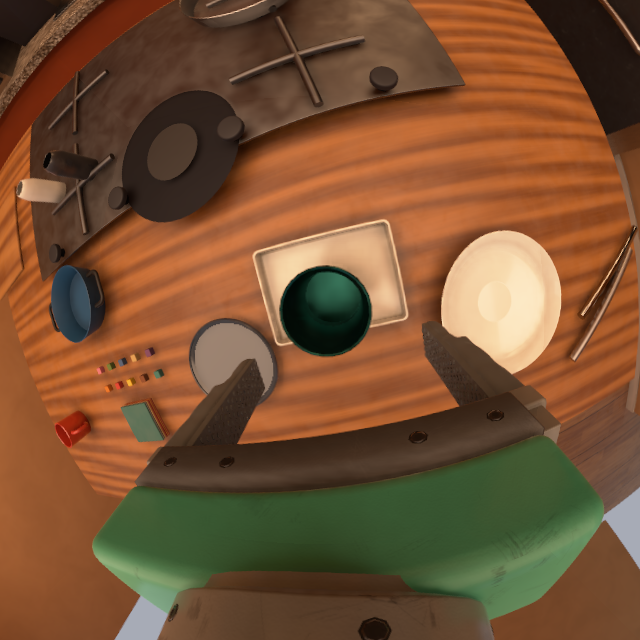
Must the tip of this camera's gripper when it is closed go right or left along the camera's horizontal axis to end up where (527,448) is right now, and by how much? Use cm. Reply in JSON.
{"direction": "right", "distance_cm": 3.0}

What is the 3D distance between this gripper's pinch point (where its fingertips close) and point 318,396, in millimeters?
347

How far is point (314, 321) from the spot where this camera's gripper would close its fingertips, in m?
0.231

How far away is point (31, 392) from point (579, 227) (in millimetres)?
2961

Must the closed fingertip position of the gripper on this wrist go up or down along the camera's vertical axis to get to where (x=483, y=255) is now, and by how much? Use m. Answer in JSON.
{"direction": "up", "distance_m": 0.131}

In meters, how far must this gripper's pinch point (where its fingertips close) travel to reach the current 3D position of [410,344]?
0.322

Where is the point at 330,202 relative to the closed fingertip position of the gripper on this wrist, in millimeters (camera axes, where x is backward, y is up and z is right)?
(-252, 215, 4)

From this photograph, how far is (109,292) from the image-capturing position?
20.36 inches

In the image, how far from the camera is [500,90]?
1.125ft

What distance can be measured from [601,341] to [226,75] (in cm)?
94.2

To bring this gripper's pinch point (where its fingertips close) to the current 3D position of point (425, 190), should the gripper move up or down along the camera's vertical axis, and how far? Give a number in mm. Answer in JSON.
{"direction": "up", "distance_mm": 237}

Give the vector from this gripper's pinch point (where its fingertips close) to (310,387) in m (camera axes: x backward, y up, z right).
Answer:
(-0.325, -0.098, -0.030)

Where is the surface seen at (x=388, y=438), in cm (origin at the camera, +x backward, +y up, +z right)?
(-6.5, -2.9, 1.7)

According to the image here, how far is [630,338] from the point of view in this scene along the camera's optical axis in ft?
1.329

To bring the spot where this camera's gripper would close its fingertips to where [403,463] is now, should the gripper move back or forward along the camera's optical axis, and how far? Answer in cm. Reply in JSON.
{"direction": "back", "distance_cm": 12.9}

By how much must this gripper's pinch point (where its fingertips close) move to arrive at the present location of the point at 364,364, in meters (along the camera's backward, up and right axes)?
(-0.305, -0.052, 0.064)

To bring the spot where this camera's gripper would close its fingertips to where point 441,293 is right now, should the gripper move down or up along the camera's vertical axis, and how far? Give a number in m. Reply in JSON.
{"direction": "up", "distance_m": 0.069}

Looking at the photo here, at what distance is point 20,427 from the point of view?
44.19 inches

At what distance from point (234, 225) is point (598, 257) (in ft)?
2.425

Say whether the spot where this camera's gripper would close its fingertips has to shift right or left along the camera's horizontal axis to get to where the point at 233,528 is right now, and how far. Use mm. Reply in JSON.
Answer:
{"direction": "left", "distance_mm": 30}
